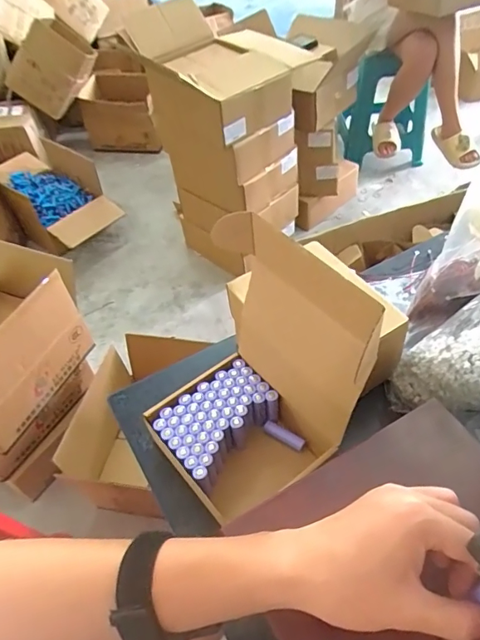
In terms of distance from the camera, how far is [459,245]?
544 millimetres

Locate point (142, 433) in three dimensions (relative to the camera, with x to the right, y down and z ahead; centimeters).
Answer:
(-11.3, 13.5, 54.5)

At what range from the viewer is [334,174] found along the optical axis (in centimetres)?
175.3

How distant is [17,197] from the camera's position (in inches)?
65.52

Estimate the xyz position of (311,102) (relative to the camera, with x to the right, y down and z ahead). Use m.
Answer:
(0.234, -0.691, 1.539)

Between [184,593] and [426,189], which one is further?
[426,189]

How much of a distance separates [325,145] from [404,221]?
605 mm

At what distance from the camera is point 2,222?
167.8 centimetres

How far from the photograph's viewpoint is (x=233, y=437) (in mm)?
515

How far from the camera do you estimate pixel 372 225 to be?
46.98 inches

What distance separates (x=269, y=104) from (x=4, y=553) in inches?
53.15

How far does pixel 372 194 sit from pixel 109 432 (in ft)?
4.666

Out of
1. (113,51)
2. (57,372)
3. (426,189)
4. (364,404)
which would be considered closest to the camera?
(364,404)

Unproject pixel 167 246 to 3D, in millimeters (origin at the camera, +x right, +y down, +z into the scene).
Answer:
(-276, -278, 1847)

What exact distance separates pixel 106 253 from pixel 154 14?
798mm

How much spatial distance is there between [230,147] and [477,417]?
43.46 inches

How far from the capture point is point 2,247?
112.2cm

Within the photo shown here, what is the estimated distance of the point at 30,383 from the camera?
1.039 metres

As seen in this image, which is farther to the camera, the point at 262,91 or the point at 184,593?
the point at 262,91

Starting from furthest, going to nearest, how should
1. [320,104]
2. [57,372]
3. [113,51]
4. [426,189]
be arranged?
1. [113,51]
2. [426,189]
3. [320,104]
4. [57,372]

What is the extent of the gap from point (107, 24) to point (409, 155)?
1.491m

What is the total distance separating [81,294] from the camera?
1.673m
